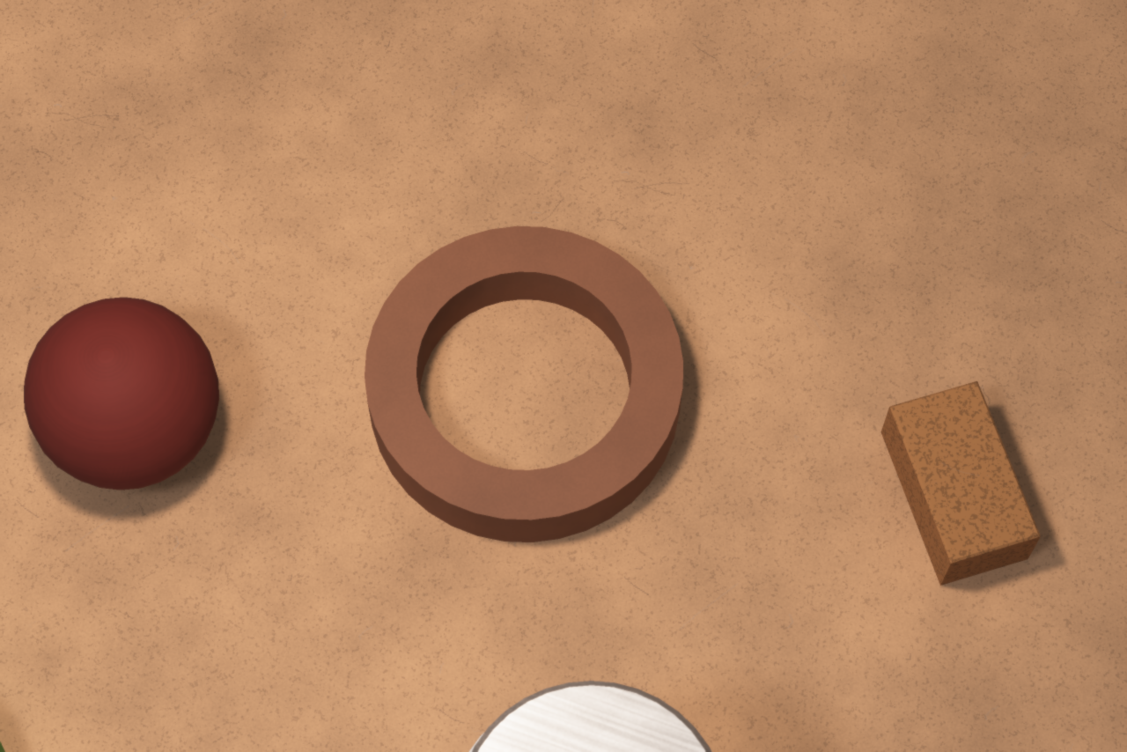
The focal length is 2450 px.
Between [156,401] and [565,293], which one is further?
[565,293]

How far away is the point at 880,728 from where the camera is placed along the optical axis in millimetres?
837

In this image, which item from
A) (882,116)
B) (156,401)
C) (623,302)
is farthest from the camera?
(882,116)

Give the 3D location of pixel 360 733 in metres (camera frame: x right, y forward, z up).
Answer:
(-0.069, 0.835, -0.122)

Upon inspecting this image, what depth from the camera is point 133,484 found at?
2.746 feet

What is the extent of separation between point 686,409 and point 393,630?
133mm

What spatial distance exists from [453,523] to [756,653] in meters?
0.116

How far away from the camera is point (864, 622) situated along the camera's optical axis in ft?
2.792

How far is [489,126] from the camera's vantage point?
0.926 metres

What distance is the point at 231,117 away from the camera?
3.042 feet

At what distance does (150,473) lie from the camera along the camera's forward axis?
0.832 metres

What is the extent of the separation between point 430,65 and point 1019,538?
0.946ft

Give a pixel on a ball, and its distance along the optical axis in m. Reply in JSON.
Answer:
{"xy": [121, 393], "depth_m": 0.814}

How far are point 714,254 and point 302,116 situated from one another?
16.5 cm

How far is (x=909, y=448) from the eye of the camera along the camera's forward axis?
2.783 feet

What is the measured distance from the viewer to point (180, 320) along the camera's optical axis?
0.842 metres

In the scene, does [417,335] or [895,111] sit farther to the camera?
[895,111]

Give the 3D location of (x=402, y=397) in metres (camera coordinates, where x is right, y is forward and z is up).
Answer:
(-0.056, 0.857, -0.008)
